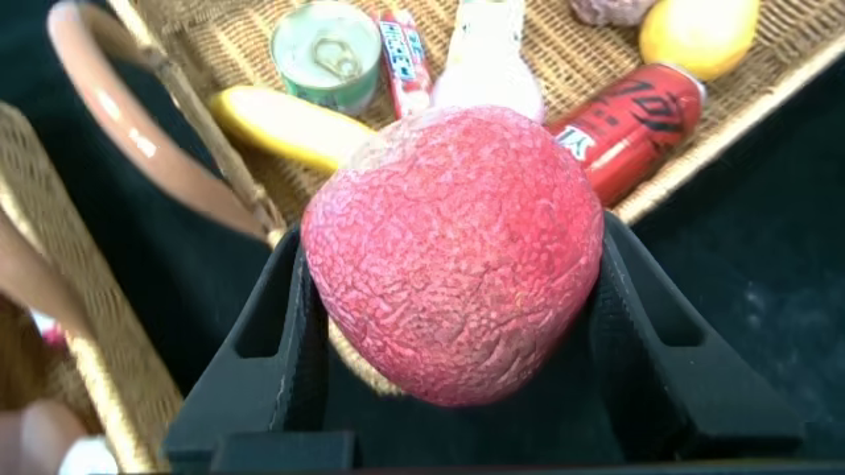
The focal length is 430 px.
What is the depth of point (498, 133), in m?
0.090
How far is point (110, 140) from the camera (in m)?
0.265
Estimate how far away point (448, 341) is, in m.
0.082
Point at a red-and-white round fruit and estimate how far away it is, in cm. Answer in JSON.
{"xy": [453, 228], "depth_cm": 8.1}
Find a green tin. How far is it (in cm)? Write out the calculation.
Pixel: (326, 38)
Opposite edges: (272, 34), (377, 69)
Span in the image = √((377 − 272)² + (69 − 34)²) = 111 px
Actual span ≈ 6.3 cm
Distance from the camera = focal length × actual span / span in the image = 430 × 6.3 / 111 = 24.4 cm
